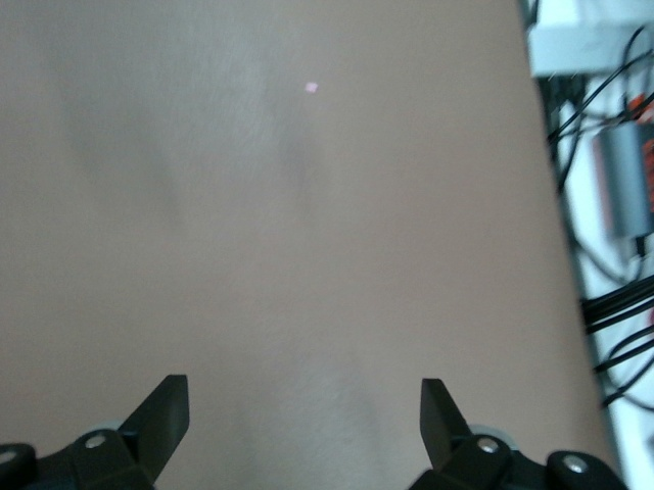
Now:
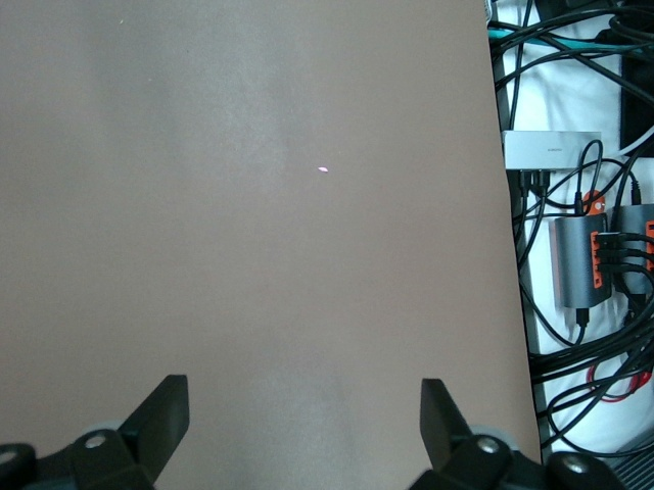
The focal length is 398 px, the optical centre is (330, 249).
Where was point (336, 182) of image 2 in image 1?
[328, 102]
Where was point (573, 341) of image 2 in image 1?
[629, 278]
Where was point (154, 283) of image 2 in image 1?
[114, 242]
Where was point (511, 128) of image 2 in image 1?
[536, 20]
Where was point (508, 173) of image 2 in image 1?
[537, 81]
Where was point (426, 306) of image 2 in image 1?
[450, 248]
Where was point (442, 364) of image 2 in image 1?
[476, 318]
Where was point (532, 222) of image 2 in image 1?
[570, 138]
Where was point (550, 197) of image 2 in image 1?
[589, 107]
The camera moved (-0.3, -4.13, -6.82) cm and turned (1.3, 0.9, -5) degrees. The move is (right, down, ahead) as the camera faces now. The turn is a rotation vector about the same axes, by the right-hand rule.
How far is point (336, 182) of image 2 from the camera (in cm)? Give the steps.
In image 1: (328, 102)
Lens distortion: small
With the camera's turn undone = (328, 102) rotated by (-1.3, -0.9, 5) degrees = (334, 112)
Parallax in y = 112 − 182 = -70 px
Pixels from centre = 112 − 249 = -137 px
Depth = (focal length × move down − pixels from centre × move ahead) ÷ parallax = (398 × (-4.13) − (-137) × (-6.82)) ÷ (-70) = (-1643.74 − 934.34) ÷ (-70) = -2578.08 ÷ (-70) = 36.8 cm
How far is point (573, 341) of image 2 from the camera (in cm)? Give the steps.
In image 1: (629, 278)
Lens distortion: small
With the camera's turn undone = (629, 278) rotated by (-1.3, -0.9, 5) degrees = (616, 312)
Parallax in x = 616 − 573 = 43 px
Pixels from centre = 616 − 330 = 286 px
Depth = (focal length × move right − pixels from centre × move ahead) ÷ parallax = (398 × (-0.3) − 286 × (-6.82)) ÷ 43 = (-119.4 − (-1950.52)) ÷ 43 = 1831.12 ÷ 43 = 42.6 cm
